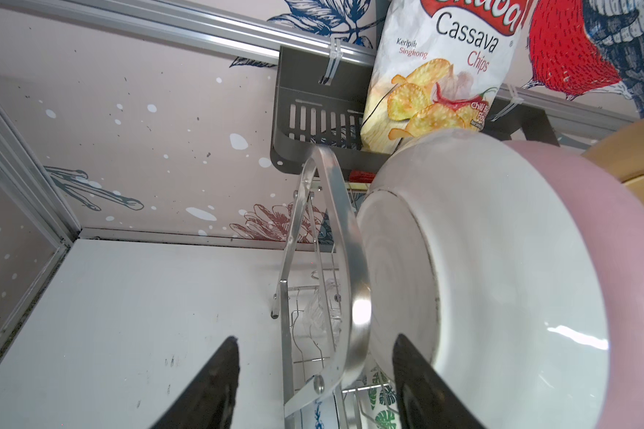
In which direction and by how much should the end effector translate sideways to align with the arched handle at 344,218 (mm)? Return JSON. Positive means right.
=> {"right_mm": 19}
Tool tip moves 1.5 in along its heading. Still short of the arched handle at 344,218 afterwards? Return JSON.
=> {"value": true}
